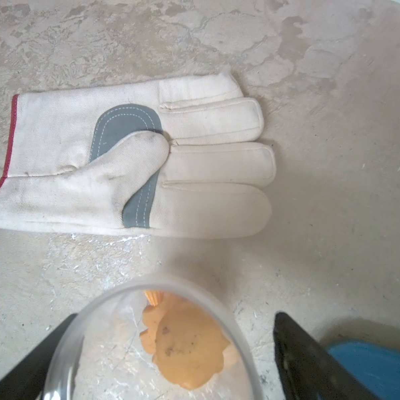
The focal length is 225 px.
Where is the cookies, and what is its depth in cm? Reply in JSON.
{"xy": [186, 349], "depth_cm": 12.0}
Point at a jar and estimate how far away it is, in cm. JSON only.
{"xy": [100, 346], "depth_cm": 17.9}
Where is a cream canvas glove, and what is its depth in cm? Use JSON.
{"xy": [135, 162], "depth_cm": 18.8}
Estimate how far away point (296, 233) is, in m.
0.179
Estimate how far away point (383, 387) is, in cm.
15.0
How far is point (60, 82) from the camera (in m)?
0.236
